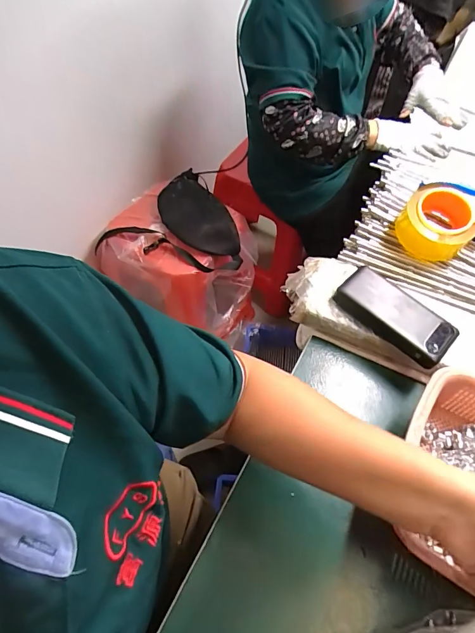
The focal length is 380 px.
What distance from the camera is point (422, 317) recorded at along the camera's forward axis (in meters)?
0.500

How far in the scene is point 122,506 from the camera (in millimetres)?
241

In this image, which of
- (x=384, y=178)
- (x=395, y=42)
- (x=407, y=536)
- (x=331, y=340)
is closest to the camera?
(x=407, y=536)

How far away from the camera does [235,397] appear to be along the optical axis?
347 millimetres

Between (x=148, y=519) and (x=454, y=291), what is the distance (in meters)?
0.506

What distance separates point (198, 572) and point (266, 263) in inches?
38.47

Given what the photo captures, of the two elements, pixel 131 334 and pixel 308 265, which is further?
pixel 308 265

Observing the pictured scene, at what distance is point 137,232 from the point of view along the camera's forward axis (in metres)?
0.916

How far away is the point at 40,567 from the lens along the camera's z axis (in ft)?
0.543

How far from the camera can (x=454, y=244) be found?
1.773 feet

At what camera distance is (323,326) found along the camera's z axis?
529 mm

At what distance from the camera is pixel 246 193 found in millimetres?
1075

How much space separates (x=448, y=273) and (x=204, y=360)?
426 mm

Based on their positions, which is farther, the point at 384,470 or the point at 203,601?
the point at 203,601

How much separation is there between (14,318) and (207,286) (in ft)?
2.632

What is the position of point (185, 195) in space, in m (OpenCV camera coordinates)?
(-0.130, -0.302, 0.957)

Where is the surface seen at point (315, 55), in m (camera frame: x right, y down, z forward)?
(0.146, -0.492, 0.724)

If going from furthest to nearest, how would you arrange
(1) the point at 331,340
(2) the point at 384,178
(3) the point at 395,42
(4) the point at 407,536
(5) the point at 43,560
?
(3) the point at 395,42 → (2) the point at 384,178 → (1) the point at 331,340 → (4) the point at 407,536 → (5) the point at 43,560

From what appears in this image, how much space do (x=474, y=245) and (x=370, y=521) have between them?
0.422m

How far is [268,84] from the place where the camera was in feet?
2.523

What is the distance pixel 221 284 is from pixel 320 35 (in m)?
0.614

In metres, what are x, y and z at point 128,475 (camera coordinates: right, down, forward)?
(-0.068, 0.099, 0.240)
